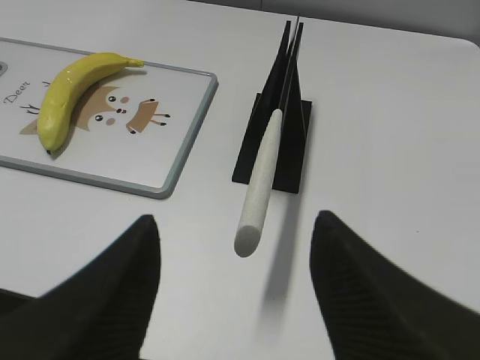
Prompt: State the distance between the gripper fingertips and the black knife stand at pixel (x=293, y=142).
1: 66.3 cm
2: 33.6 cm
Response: 2: 33.6 cm

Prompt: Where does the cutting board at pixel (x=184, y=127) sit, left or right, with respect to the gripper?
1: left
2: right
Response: 1: left

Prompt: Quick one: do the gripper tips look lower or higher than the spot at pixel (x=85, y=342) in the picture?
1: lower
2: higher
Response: 2: higher

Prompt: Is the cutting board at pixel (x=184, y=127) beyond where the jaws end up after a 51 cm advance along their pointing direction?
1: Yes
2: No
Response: 2: No

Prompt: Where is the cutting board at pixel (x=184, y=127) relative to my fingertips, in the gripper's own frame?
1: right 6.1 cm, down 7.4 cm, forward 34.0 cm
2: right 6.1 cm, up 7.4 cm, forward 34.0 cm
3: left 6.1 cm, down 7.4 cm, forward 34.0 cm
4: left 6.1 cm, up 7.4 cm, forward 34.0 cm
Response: 3: left 6.1 cm, down 7.4 cm, forward 34.0 cm

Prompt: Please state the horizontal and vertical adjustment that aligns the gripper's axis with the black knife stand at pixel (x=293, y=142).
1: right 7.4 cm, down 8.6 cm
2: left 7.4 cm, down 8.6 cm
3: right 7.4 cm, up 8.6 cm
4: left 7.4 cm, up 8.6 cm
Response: 1: right 7.4 cm, down 8.6 cm

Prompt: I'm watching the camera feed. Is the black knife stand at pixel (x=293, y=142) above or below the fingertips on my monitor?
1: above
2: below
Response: 1: above

